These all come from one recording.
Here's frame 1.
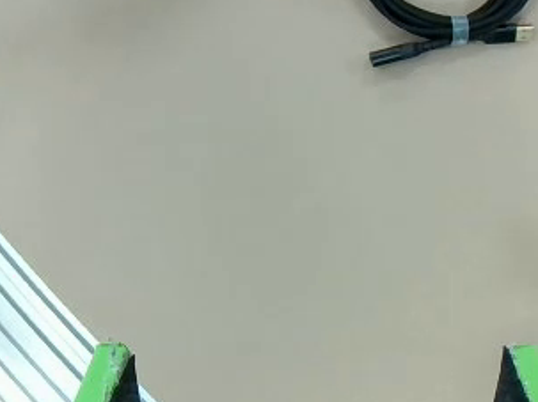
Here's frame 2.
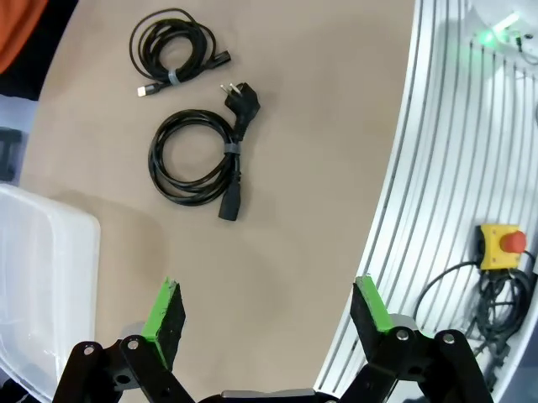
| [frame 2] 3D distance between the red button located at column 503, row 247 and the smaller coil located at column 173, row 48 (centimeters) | 61.8 |
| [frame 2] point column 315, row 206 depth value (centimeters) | 37.0 |
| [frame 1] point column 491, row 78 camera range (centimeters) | 41.6 |
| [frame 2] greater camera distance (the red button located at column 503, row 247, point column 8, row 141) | point column 8, row 141 |
